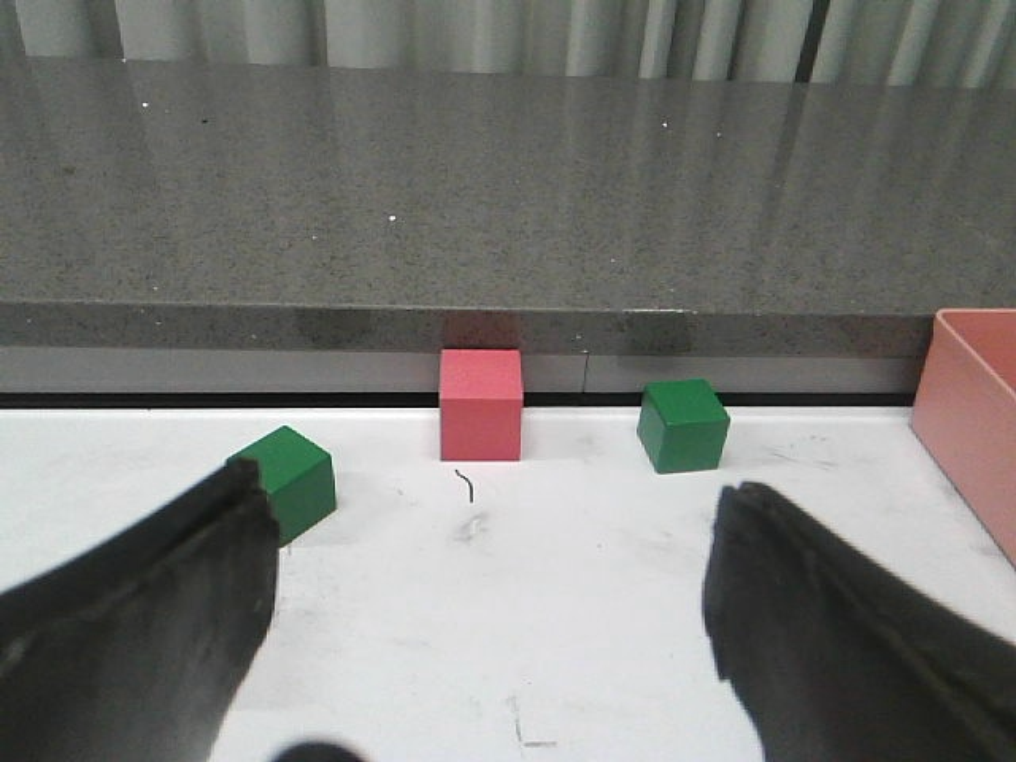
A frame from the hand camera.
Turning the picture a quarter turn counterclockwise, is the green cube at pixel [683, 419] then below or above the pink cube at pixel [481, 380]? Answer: Above.
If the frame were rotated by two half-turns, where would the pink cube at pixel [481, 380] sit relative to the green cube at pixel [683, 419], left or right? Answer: Left.
